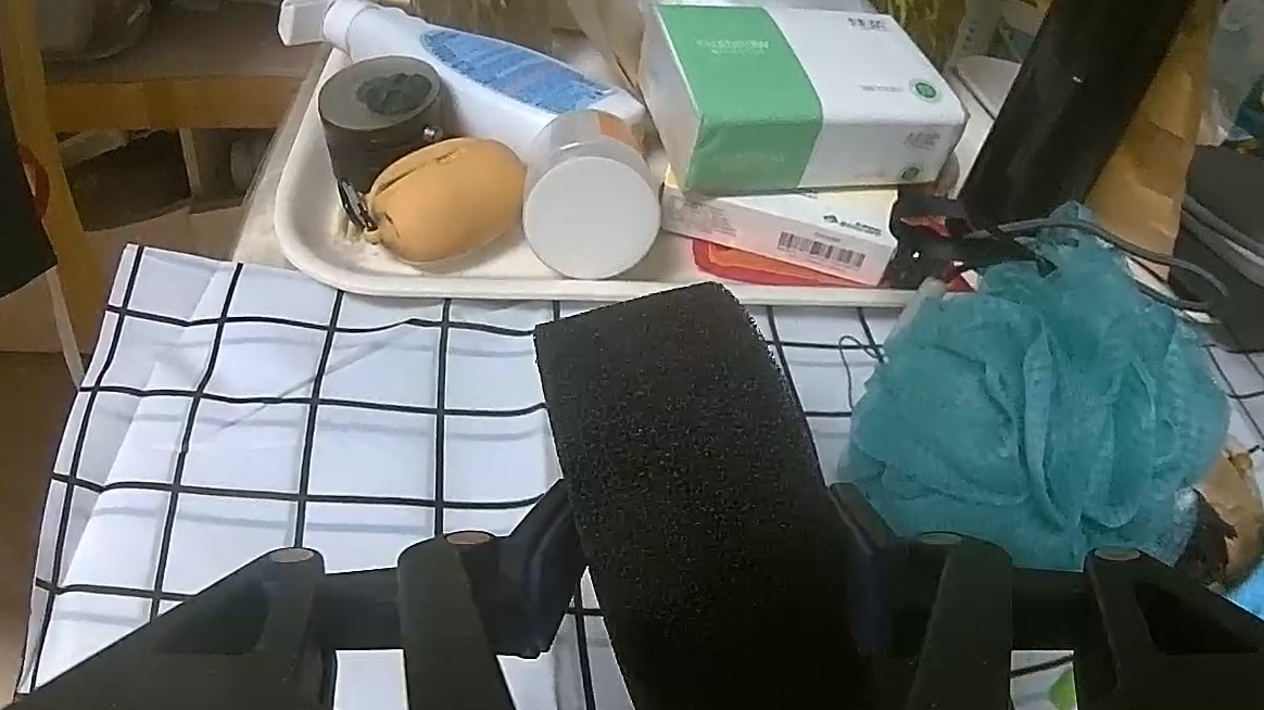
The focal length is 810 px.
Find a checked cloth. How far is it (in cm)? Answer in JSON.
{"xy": [280, 418], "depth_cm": 25.8}
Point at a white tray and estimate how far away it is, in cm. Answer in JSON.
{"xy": [302, 232], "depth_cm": 31.2}
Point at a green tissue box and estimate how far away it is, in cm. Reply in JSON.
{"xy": [791, 102], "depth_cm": 33.0}
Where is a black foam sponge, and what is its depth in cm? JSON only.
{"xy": [671, 418], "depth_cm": 13.8}
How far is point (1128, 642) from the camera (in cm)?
7.1
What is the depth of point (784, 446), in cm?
13.5
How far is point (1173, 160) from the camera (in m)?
0.40
